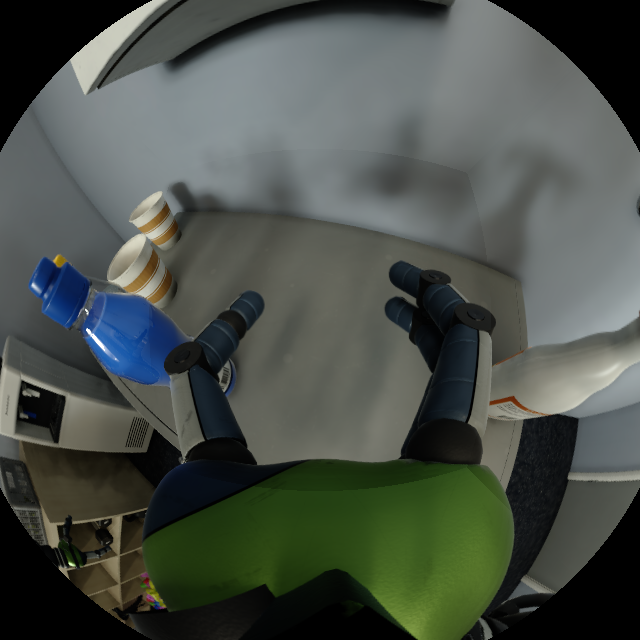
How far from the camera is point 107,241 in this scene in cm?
68.8

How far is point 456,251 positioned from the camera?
0.972ft

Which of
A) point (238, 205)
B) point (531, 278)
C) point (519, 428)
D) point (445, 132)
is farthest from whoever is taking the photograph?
point (238, 205)

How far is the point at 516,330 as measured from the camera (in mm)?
232

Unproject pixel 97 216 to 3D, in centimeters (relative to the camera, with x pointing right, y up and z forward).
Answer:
(-109.7, 51.0, 57.6)

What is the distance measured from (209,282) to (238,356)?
0.14 metres

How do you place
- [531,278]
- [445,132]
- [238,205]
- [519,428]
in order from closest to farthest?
[445,132] → [519,428] → [531,278] → [238,205]

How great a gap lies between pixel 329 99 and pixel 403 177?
14.0cm

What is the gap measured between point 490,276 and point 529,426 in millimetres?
1256

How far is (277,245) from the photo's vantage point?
0.34 meters

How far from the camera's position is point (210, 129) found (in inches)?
8.84

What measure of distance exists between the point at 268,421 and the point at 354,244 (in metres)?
0.28

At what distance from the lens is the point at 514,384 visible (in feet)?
0.41

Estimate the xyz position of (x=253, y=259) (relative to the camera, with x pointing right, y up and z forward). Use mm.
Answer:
(-107, 97, 329)

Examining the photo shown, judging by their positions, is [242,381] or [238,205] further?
[238,205]

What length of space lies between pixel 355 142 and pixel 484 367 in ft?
0.94

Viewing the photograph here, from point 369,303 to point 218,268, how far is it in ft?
0.82

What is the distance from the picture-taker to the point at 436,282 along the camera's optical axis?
88 mm

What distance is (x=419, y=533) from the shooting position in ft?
0.06

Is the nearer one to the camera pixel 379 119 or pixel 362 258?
pixel 379 119

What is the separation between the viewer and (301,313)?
278mm

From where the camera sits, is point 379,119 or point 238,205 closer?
point 379,119

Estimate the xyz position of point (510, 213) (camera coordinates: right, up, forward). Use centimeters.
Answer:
(25.8, 14.4, 18.9)
